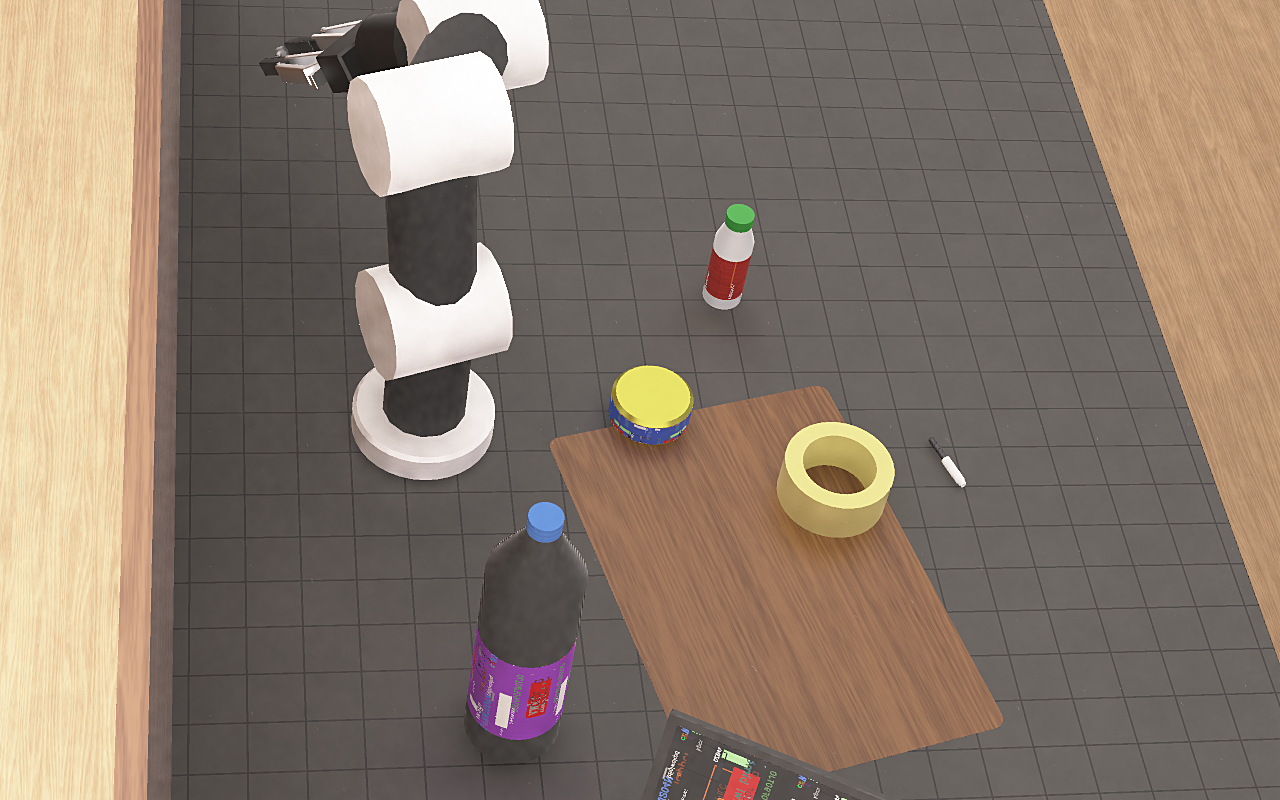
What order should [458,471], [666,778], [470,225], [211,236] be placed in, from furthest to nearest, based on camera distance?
[211,236] → [458,471] → [470,225] → [666,778]

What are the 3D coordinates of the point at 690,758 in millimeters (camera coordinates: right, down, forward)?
(42, 301, 1922)

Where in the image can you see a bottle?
[525,639]

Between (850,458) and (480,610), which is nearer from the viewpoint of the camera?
(480,610)

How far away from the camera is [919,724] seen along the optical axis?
2172 mm

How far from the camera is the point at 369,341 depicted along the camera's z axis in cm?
220.8

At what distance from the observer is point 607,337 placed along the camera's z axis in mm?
2443

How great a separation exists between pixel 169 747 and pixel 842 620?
0.666m

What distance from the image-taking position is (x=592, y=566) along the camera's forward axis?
7.355 ft

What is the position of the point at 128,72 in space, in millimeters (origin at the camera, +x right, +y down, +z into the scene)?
(-867, -555, 3883)

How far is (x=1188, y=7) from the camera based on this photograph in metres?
4.396

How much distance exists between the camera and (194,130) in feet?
8.410

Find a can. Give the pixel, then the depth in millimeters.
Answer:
(650, 405), 2341 millimeters

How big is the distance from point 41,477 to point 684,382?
1.314 meters

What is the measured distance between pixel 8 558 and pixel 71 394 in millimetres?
311

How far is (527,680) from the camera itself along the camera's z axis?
1983 millimetres

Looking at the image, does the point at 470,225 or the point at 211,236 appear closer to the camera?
the point at 470,225

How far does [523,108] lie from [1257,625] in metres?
1.009

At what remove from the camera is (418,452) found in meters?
2.261
